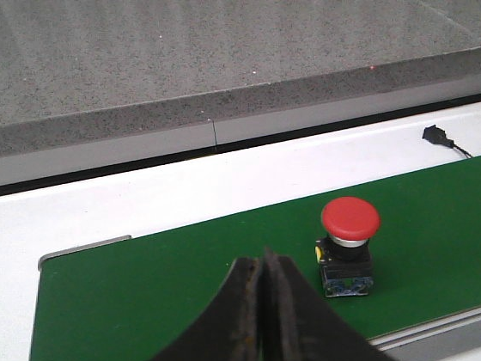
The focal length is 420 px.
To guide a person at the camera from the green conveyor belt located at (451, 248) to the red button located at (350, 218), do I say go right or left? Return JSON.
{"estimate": "left"}
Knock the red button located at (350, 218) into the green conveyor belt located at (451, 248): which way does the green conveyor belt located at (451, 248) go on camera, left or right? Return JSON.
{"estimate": "right"}
